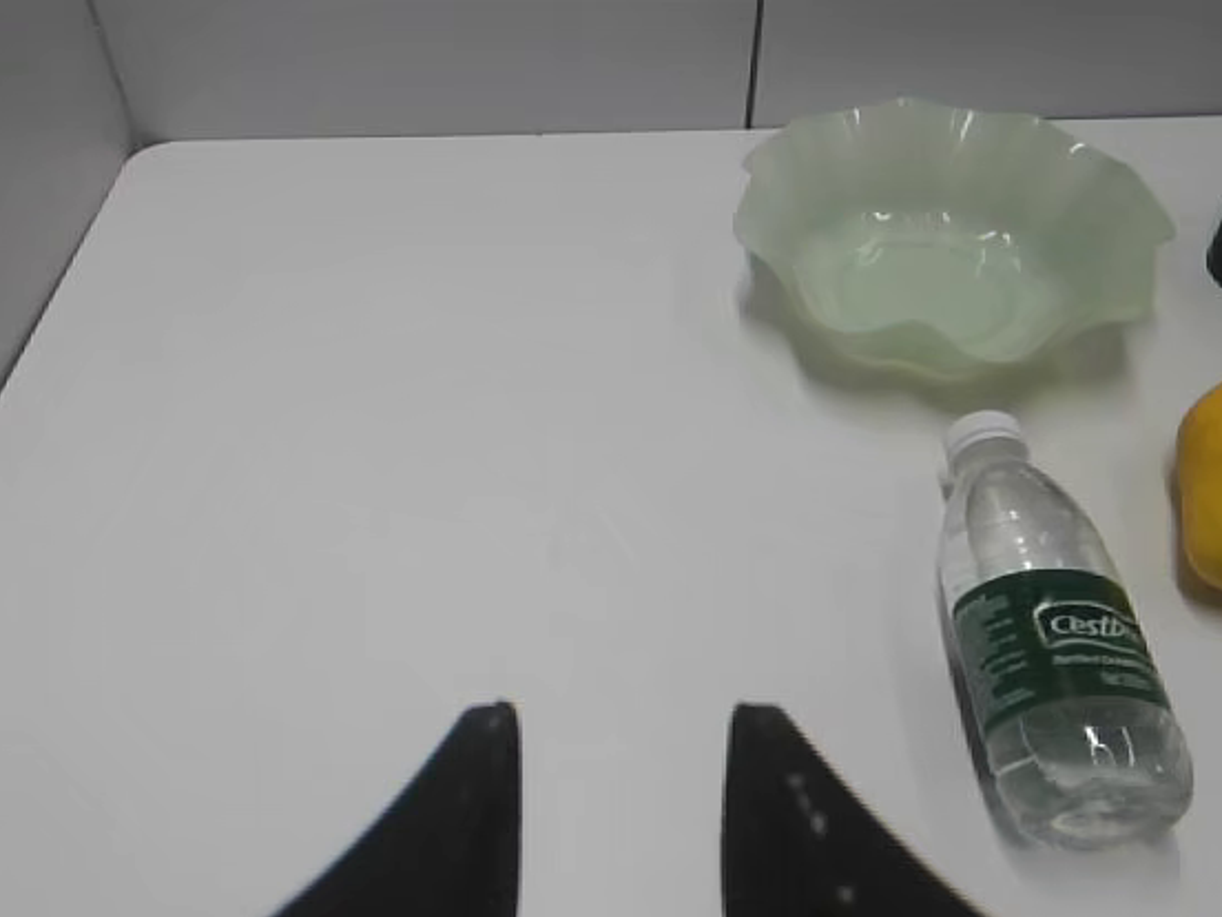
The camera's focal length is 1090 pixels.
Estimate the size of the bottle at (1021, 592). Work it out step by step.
Actual size ~ 17.2 cm
Endpoints: (954, 424), (1121, 841)
Size in pixels = sqrt((1121 - 954)**2 + (841 - 424)**2) = 449 px
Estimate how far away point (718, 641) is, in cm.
41.9
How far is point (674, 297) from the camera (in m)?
0.57
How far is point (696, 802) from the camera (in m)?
0.37
